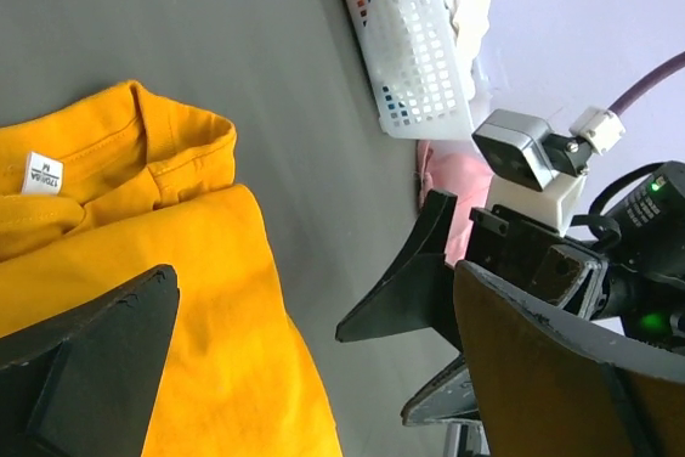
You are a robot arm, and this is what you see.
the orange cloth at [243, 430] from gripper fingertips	10 centimeters
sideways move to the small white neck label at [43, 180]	left 10 centimeters
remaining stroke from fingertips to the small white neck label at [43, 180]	4 centimeters
